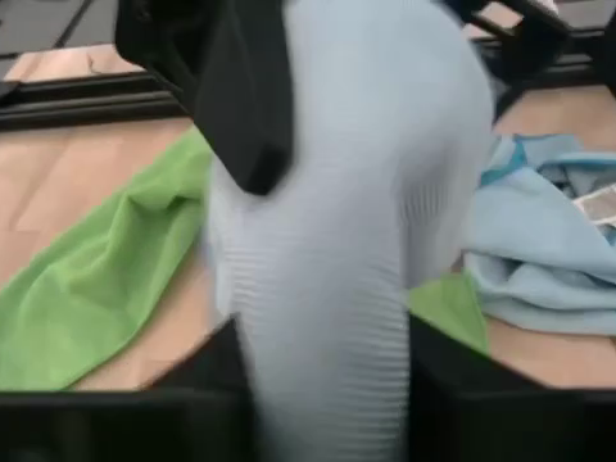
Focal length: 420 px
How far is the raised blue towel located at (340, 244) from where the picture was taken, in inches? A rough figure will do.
3
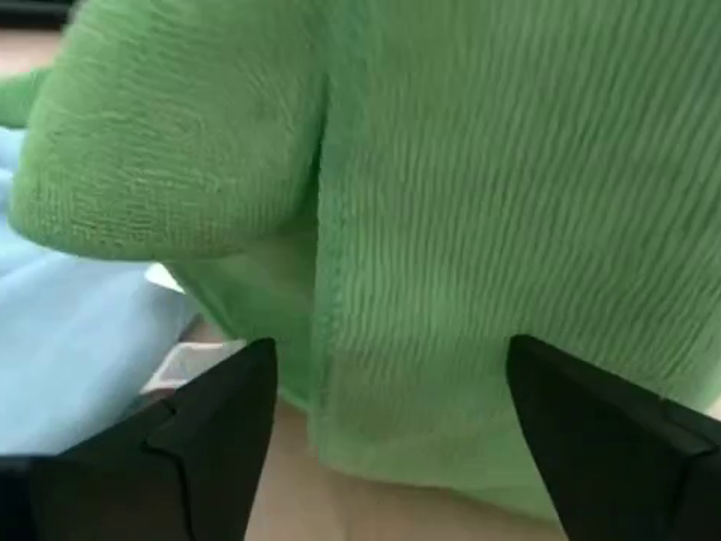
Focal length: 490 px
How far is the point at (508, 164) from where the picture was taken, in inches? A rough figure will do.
4
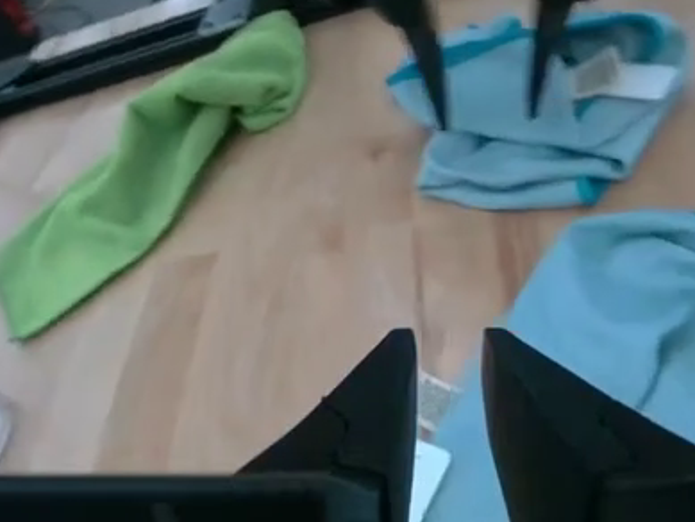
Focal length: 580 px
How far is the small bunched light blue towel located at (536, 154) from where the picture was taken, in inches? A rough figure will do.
13
